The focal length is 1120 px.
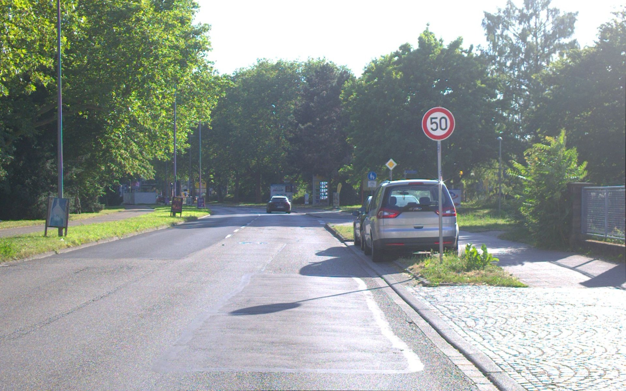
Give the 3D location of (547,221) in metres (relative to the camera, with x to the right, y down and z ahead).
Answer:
(5.49, 0.70, 25.89)

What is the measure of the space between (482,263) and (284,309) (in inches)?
247

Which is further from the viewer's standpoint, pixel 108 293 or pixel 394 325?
pixel 108 293

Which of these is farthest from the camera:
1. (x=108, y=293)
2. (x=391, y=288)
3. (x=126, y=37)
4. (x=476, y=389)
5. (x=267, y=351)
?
(x=126, y=37)

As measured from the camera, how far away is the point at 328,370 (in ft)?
29.9

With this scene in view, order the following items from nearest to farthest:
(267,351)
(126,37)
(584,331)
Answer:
(267,351) < (584,331) < (126,37)

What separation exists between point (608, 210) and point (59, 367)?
54.0 ft

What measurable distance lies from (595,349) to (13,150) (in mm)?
41145

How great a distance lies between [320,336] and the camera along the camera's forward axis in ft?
37.3

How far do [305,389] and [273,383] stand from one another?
0.97ft

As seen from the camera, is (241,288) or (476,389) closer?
(476,389)

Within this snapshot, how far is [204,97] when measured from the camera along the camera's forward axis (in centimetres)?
7965

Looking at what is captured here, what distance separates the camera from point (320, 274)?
63.9 ft

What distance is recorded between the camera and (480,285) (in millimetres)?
16783

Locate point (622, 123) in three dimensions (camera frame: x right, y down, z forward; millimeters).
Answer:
(14151, -3096, 50683)

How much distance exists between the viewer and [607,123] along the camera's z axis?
5220 centimetres

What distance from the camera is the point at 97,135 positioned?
66999 mm

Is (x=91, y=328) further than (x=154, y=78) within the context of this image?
No

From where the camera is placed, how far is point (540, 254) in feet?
76.6

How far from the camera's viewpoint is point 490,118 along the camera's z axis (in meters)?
77.2

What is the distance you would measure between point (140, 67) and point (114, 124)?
1476 centimetres

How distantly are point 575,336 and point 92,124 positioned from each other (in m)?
58.1

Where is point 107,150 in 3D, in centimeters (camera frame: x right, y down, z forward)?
(-1299, -262, 7133)
